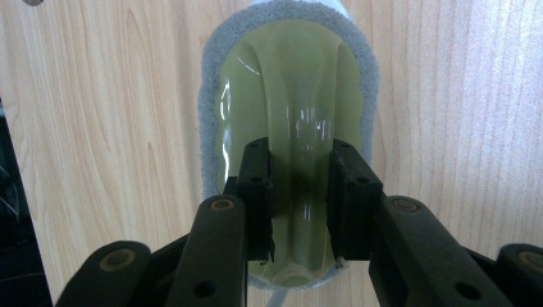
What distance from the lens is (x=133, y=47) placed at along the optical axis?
20.6 centimetres

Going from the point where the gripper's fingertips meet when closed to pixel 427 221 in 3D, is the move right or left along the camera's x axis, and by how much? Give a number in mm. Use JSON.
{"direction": "right", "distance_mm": 26}

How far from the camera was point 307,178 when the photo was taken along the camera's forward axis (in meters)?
0.094

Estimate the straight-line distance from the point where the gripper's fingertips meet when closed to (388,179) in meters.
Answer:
0.076

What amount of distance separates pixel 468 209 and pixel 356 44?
10.8 cm

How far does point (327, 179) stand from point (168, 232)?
0.611 feet

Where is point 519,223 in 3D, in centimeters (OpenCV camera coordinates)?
(12.8, 3.6, 14.2)

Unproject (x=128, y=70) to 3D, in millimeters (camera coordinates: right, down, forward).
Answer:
(-109, -63, 212)

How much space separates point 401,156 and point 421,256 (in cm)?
11.1

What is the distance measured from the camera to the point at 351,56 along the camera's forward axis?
0.112 m

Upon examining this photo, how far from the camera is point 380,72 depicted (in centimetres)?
14.9

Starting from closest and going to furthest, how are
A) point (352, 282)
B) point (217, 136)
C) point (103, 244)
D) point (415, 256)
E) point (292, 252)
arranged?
point (415, 256) < point (292, 252) < point (217, 136) < point (352, 282) < point (103, 244)

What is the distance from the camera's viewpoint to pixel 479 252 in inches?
5.97

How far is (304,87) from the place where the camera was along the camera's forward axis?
0.306ft

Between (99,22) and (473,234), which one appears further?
(99,22)

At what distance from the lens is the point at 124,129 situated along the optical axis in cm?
22.8

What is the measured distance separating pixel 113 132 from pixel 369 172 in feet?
0.731

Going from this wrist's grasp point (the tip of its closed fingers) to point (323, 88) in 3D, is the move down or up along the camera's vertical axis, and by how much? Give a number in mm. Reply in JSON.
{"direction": "up", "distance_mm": 29}

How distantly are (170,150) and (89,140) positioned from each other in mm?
91

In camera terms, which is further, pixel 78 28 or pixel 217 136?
pixel 78 28

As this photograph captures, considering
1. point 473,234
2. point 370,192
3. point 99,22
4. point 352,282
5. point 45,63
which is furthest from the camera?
point 45,63

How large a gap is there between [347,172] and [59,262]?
0.365 meters

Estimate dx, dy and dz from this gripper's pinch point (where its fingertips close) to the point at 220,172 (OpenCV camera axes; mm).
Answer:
(-33, 2, 15)

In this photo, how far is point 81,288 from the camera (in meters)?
0.051

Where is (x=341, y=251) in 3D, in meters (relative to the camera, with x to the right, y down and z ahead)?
(0.021, 0.029, 0.082)

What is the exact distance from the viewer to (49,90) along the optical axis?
0.823ft
